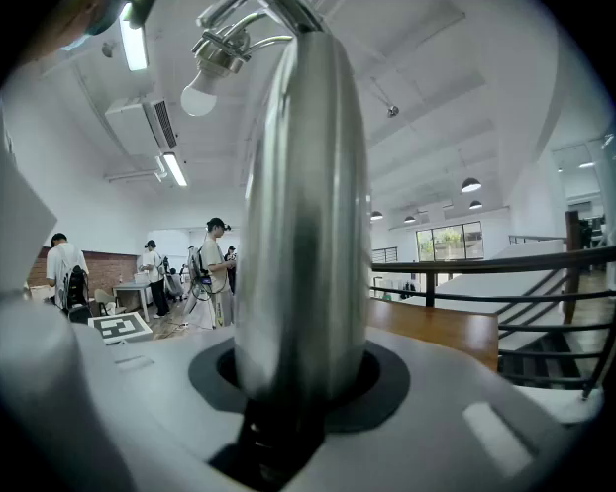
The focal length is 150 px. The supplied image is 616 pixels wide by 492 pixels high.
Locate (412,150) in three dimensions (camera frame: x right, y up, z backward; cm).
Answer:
(279.9, 253.3, -314.7)

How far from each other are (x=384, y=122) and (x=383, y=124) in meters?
0.066

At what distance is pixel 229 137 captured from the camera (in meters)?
2.261

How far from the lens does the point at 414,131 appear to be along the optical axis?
8.208ft

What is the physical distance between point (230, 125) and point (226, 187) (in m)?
2.451

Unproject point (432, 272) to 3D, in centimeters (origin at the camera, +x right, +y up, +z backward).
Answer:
(84.9, -18.2, -85.1)

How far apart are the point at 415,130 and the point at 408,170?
5.615 ft

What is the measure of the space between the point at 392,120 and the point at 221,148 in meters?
3.660

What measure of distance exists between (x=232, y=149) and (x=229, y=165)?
60.4 cm

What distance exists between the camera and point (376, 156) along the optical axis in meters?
3.606

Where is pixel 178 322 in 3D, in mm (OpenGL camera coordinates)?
(-2559, -1523, -2218)

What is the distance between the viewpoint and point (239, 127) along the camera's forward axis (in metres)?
2.088

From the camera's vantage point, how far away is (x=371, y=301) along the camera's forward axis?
113.0 centimetres

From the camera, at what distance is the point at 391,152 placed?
132.40 inches

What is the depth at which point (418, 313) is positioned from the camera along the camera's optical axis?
76.9 centimetres

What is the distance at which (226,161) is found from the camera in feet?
9.760

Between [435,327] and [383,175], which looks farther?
[383,175]

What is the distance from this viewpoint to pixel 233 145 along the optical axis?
2.508m

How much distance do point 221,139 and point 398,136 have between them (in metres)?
3.852
